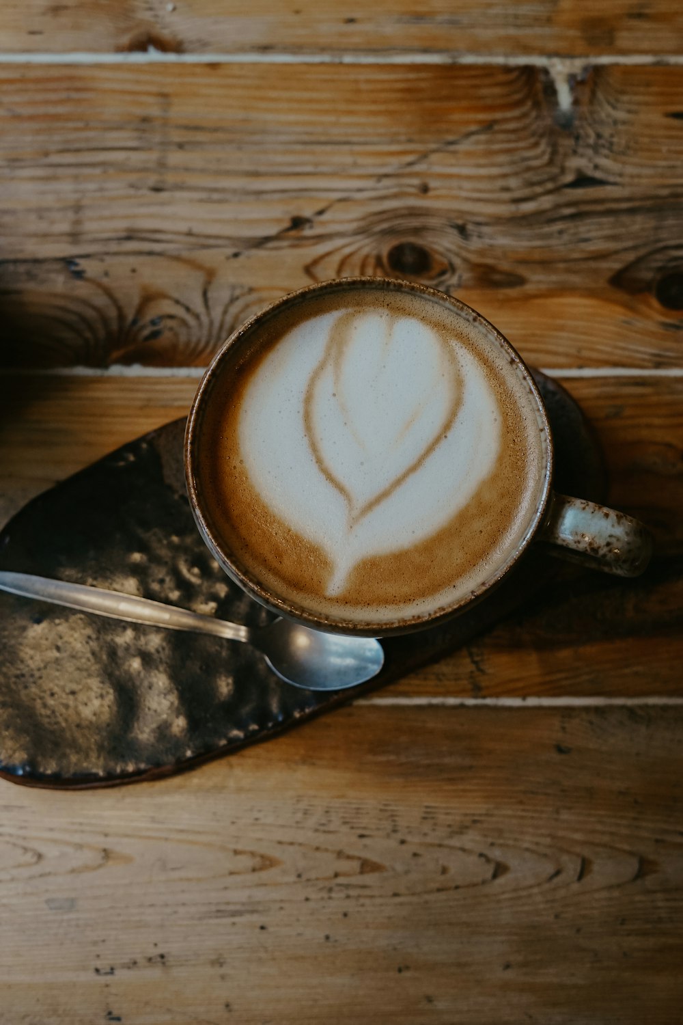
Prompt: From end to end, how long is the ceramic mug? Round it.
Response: Approx. 5 in.

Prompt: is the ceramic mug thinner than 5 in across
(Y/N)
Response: Y.

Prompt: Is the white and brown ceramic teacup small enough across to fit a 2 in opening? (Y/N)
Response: N.

